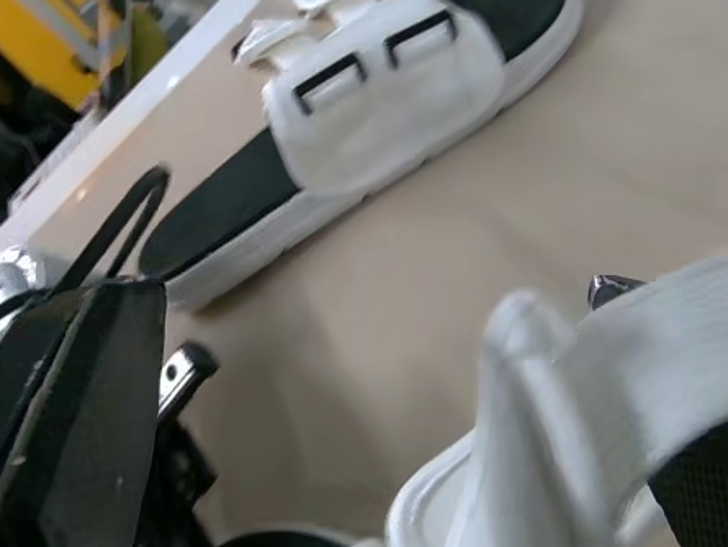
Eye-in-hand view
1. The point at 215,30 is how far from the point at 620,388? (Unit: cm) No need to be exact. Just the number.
65
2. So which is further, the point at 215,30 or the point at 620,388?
point at 215,30
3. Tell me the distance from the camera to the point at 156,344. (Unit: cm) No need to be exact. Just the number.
9
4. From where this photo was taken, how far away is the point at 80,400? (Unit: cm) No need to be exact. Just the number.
6
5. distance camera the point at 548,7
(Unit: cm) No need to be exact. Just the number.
27
